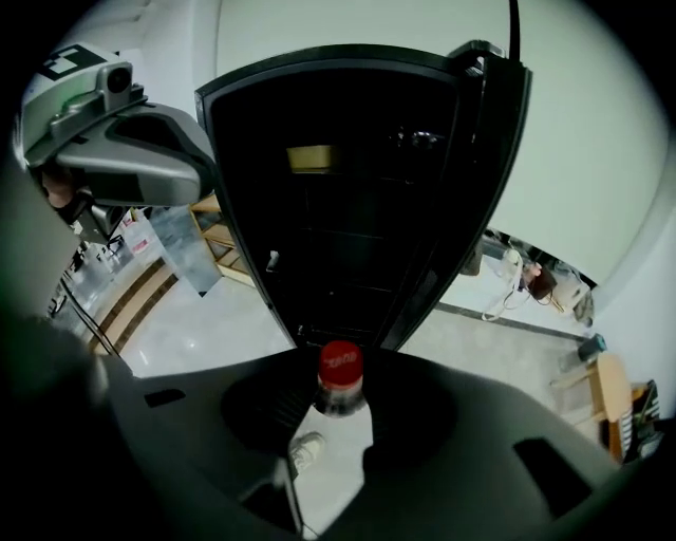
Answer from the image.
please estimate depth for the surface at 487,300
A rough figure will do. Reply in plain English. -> 85 cm from the camera.
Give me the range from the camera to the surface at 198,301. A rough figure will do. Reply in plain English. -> 106 cm, roughly.
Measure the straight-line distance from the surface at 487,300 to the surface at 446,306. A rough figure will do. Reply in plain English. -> They're about 30 cm apart.
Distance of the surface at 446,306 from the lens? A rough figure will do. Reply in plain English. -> 102 cm from the camera.
